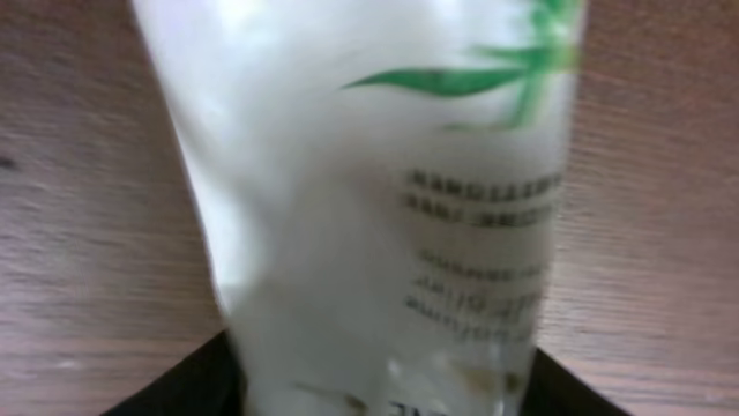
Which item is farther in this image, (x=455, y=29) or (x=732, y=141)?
(x=732, y=141)

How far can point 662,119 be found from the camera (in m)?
0.088

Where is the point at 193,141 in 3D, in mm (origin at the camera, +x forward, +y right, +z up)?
(70, -32, 12)

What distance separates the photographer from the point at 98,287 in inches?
3.37

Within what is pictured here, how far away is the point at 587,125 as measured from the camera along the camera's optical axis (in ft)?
0.282

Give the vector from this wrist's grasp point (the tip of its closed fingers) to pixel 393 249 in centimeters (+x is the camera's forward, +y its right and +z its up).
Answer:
(-1.3, 0.6, 2.6)

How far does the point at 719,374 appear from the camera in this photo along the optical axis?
0.132 m

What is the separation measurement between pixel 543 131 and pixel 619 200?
0.035 meters

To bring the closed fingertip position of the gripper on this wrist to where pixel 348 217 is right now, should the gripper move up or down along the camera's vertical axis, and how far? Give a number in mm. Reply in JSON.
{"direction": "up", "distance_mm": 33}

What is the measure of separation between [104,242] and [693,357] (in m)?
0.180

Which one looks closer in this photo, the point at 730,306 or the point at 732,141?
the point at 732,141

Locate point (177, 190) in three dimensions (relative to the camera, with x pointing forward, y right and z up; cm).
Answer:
(7.9, -4.0, 0.4)

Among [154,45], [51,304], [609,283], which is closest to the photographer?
[154,45]

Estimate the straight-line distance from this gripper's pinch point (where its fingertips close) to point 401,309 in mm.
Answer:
20

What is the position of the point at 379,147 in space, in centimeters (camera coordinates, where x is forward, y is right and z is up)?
(7.5, 0.3, 1.2)

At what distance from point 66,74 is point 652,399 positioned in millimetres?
194

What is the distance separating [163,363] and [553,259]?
4.17 inches

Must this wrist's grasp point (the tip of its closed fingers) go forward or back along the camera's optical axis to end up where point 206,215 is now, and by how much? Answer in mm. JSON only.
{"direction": "back", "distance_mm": 18}

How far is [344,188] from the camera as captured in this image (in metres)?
0.076

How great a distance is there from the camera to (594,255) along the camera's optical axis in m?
0.102

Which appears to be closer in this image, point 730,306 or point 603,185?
point 603,185

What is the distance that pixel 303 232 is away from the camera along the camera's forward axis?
0.077 meters

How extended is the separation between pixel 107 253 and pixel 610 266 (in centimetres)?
12.8

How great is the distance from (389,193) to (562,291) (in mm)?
63

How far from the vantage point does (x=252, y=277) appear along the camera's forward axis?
0.256 ft

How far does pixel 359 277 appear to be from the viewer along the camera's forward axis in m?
0.080

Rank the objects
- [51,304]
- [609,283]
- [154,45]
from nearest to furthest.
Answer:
[154,45] < [51,304] < [609,283]
